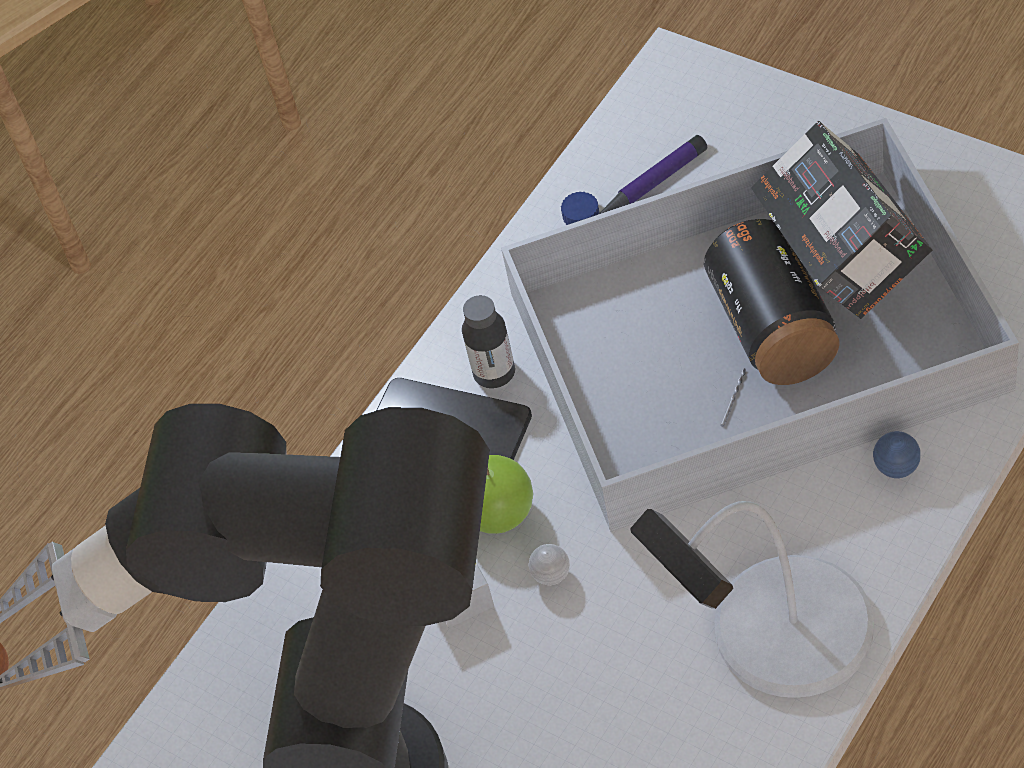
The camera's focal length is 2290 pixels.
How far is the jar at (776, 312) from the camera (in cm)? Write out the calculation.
Physical size ≈ 16.2 cm
Opposite edges: (733, 225), (809, 377)
Apparent size = √((809 - 733)² + (377 - 225)²) = 170 px
Depth = focal length · physical size / apparent size = 2290 · 16.2 / 170 = 218.2 cm
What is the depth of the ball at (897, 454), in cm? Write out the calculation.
Physical size ≈ 4.2 cm
Opposite edges: (873, 454), (920, 454)
Apparent size = 920 - 873 = 47 px
Depth = focal length · physical size / apparent size = 2290 · 4.2 / 47 = 204.6 cm
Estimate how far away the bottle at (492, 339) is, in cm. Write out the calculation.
Physical size ≈ 4.1 cm
Opposite edges: (465, 346), (507, 336)
Apparent size = √((507 - 465)² + (346 - 336)²) = 43 px
Depth = focal length · physical size / apparent size = 2290 · 4.1 / 43 = 218.3 cm
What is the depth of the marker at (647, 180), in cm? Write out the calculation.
Physical size ≈ 13.1 cm
Opposite edges: (604, 212), (704, 140)
Apparent size = √((704 - 604)² + (212 - 140)²) = 123 px
Depth = focal length · physical size / apparent size = 2290 · 13.1 / 123 = 243.9 cm
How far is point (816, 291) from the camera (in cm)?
213.6
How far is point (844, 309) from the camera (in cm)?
220.0
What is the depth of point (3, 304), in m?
3.27
